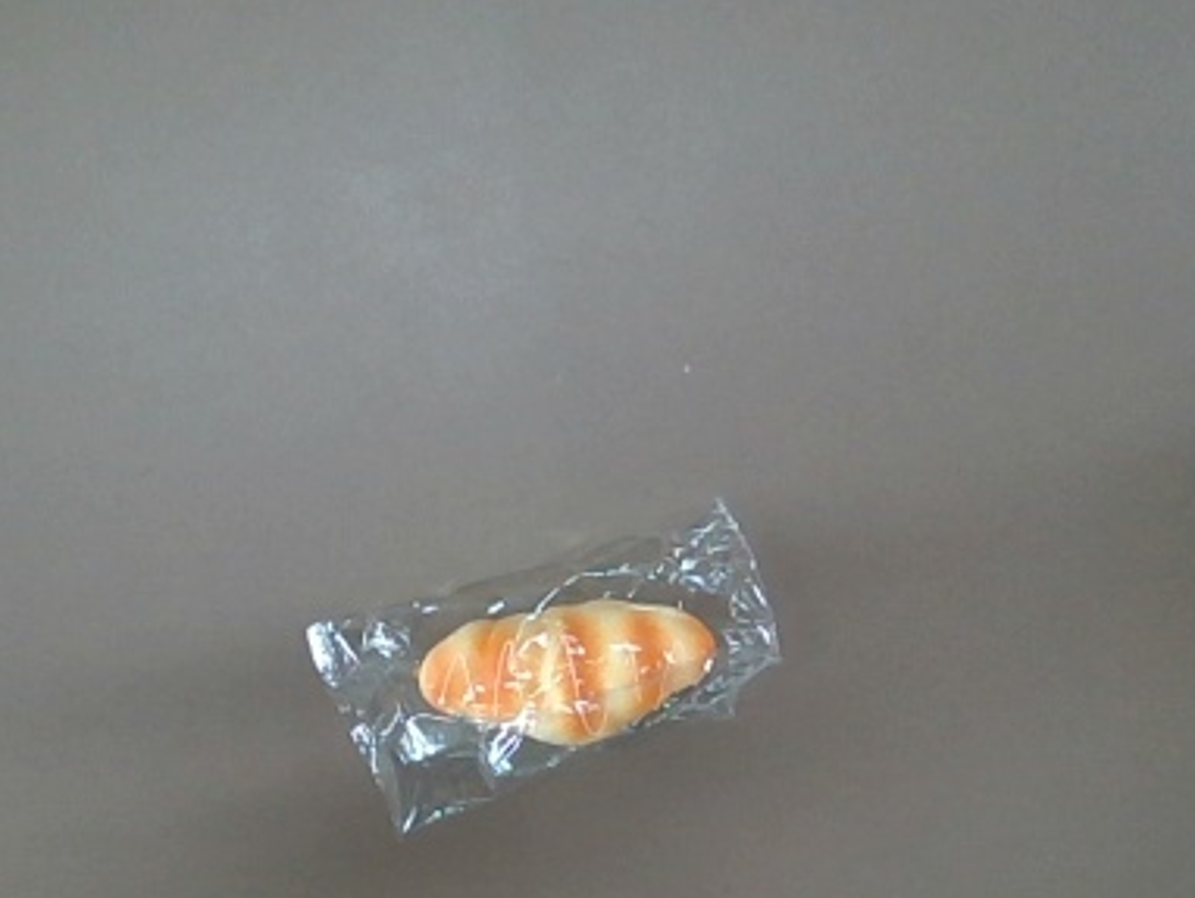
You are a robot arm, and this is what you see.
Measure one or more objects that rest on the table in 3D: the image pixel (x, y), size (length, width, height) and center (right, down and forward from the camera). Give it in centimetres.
plastic wrapped bread roll: [589, 671], [12.5, 5.8, 4.2], [-1.5, 9.9, 54.3] cm

